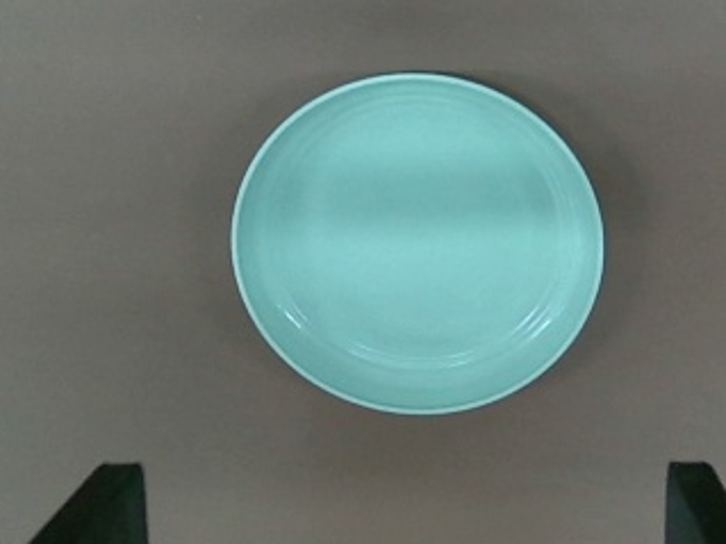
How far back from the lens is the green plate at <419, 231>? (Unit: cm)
48.7 cm
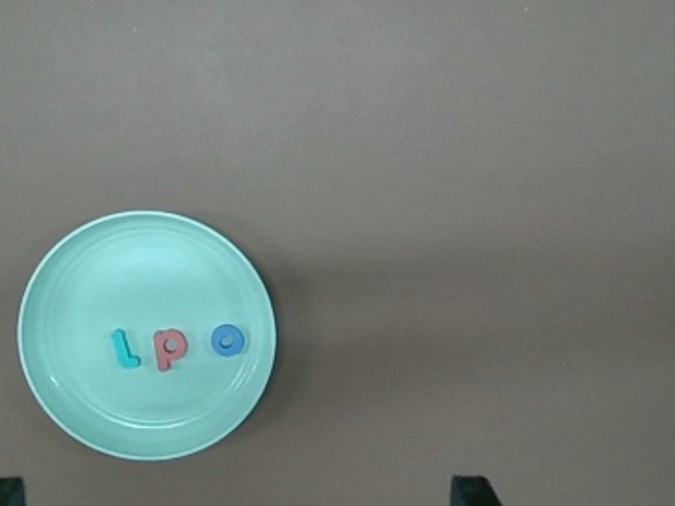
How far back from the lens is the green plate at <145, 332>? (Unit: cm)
57.1 cm
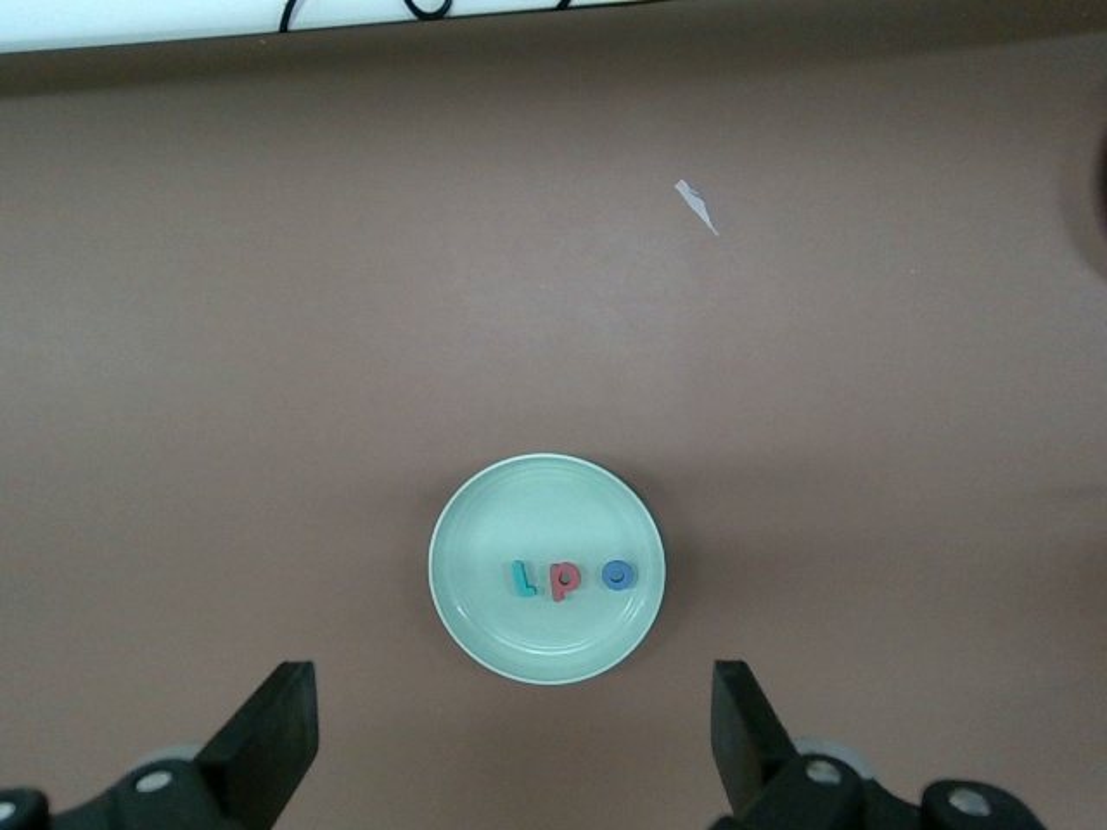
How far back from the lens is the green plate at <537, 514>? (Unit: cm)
57.3 cm
